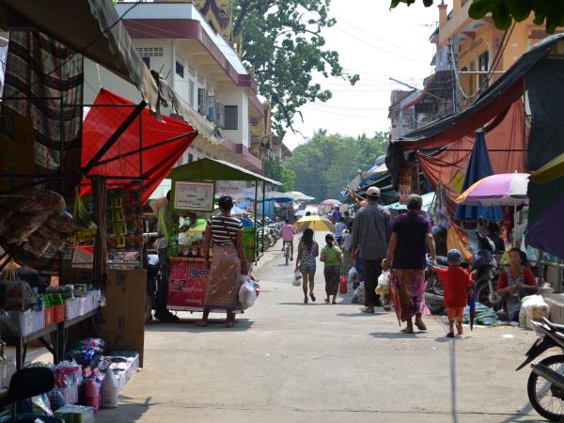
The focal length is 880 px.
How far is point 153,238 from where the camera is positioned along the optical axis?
13.2m

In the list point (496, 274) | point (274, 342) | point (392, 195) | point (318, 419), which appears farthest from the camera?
point (392, 195)

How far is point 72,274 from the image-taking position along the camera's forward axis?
8656mm

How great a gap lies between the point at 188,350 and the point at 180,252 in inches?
125

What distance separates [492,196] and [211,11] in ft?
94.5

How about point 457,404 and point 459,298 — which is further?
point 459,298

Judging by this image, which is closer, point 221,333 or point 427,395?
point 427,395

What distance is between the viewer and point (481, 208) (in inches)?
640

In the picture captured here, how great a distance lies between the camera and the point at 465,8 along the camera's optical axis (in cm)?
3159

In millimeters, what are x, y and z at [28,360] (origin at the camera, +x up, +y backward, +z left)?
(-1492, -8852, 2537)

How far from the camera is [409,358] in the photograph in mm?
9469

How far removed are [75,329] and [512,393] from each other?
13.7 feet

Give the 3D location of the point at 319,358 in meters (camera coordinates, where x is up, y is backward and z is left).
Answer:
(-1.56, -9.38, -0.39)

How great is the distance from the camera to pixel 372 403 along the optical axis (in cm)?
734

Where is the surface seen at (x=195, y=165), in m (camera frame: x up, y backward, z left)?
(0.68, -13.23, 1.30)

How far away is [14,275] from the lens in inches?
249

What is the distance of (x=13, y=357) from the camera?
6.49 m

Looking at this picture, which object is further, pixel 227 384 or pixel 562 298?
pixel 562 298

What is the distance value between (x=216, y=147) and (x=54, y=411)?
107ft

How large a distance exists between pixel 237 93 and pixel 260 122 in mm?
12719

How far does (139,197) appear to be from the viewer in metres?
8.76

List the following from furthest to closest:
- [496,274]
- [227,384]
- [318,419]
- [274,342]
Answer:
[496,274]
[274,342]
[227,384]
[318,419]

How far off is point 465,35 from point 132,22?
1279 centimetres
